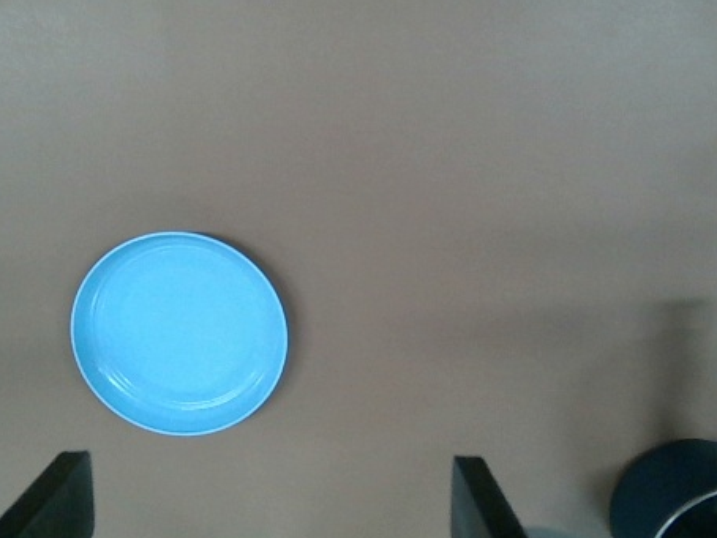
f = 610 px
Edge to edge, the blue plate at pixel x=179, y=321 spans 7.9 inches.
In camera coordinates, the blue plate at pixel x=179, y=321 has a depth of 22.6 inches.
